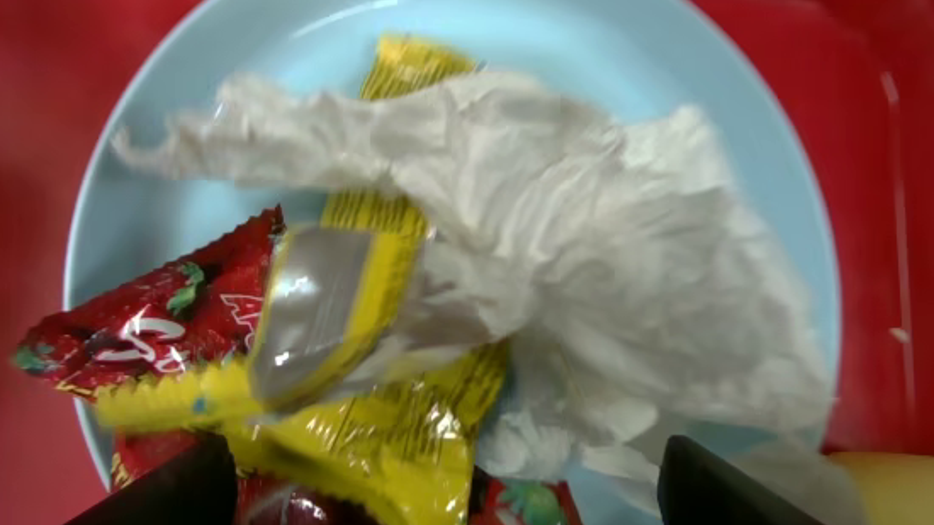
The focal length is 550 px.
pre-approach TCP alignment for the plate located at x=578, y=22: right by 35mm / up by 67mm
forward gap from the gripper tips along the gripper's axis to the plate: 95mm
